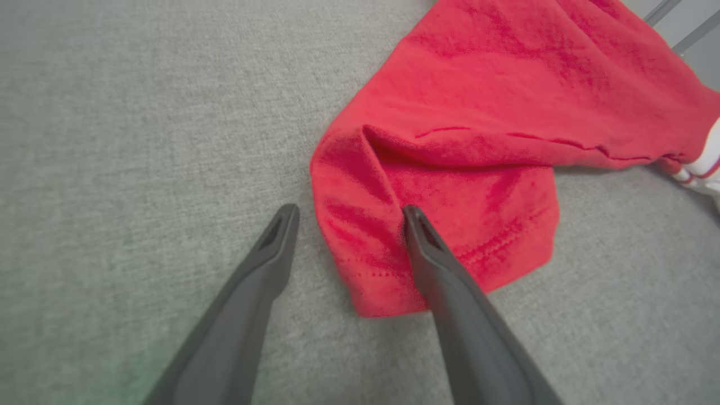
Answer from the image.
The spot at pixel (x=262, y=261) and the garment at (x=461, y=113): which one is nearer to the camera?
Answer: the spot at pixel (x=262, y=261)
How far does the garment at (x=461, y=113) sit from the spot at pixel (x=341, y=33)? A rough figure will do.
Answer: 9 centimeters
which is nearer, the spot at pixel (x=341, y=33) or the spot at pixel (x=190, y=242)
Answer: the spot at pixel (x=190, y=242)
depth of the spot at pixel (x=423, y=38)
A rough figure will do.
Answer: 15 centimeters
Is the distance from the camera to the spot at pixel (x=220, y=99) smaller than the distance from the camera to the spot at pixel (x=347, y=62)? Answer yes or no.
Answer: yes
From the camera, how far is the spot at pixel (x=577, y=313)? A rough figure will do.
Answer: 11 centimeters
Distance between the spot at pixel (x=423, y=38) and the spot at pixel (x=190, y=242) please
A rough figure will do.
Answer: 15 centimeters
